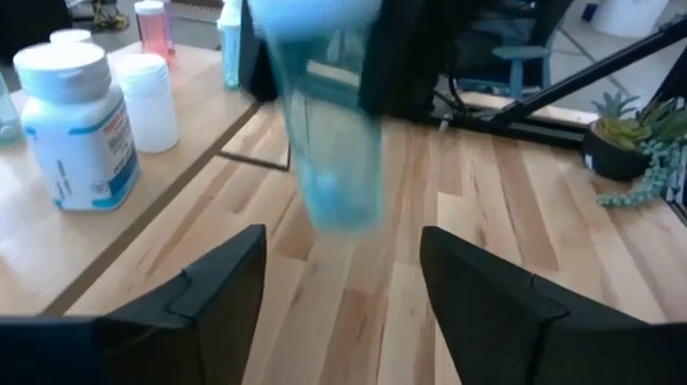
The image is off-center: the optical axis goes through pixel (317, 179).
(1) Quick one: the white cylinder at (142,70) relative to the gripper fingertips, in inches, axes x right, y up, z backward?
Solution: (-4.8, 3.5, -5.1)
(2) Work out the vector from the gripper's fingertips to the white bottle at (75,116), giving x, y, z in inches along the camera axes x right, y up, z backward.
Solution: (-5.0, 1.9, -2.8)
